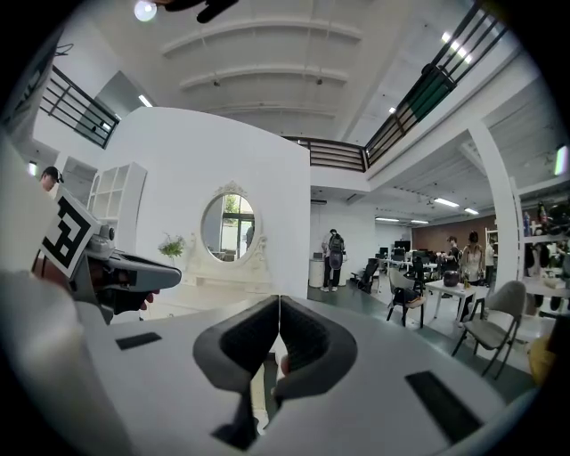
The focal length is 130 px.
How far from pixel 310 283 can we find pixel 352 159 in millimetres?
3450

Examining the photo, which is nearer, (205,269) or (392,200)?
(205,269)

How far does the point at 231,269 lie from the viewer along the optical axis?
1.008m

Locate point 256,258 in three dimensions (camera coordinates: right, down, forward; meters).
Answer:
(-0.203, 0.223, 1.032)

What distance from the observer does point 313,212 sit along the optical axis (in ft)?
12.629

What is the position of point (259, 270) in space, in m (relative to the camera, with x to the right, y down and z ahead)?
(-0.174, 0.313, 1.021)

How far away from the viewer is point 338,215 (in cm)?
393.9

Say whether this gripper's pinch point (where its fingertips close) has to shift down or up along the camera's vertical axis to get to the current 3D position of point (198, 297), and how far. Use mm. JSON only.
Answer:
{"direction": "down", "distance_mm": 367}

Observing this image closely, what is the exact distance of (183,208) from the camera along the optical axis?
1.098 meters

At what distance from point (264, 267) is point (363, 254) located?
12.997ft

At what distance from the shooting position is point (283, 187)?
114.1cm

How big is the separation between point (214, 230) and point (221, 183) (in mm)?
421

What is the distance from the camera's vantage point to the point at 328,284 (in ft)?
10.943

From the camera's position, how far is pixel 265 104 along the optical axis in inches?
149.77

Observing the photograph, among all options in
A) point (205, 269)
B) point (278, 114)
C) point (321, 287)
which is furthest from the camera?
point (278, 114)

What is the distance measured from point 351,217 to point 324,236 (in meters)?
1.117

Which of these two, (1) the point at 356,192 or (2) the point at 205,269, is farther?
(1) the point at 356,192

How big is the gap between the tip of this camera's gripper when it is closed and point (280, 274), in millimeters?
998

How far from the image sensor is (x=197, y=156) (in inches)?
45.81

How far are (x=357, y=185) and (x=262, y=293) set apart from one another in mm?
3069

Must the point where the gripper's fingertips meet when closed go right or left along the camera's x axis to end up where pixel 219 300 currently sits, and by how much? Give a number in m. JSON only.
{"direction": "left", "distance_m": 0.374}

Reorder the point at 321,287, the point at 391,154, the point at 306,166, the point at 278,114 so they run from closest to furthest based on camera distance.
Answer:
1. the point at 306,166
2. the point at 391,154
3. the point at 321,287
4. the point at 278,114

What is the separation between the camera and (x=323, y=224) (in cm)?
385.3

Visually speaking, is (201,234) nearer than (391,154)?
Yes

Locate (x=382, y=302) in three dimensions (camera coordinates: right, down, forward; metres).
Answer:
(2.106, 1.511, 2.243)

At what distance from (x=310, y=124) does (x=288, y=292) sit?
6170 millimetres

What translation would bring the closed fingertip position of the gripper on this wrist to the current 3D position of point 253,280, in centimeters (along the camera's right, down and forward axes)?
(-21.3, 33.7, 88.3)
